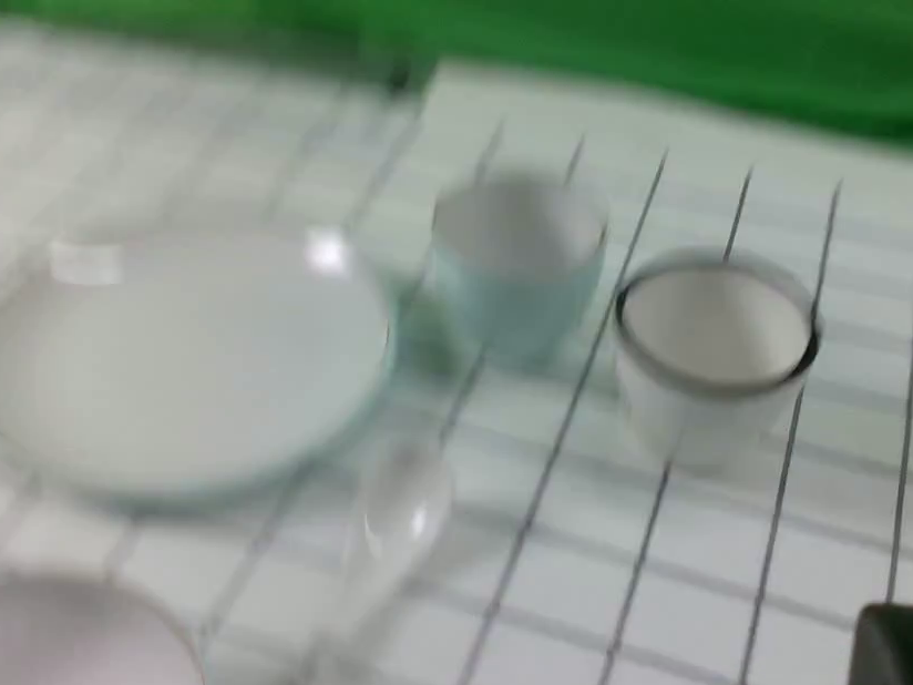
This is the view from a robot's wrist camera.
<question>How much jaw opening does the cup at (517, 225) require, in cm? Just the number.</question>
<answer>6.7</answer>
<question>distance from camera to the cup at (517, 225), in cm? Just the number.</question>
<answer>42.5</answer>
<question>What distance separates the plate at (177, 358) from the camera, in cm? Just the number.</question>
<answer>44.2</answer>
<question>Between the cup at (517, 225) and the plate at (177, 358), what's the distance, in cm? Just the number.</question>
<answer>16.0</answer>
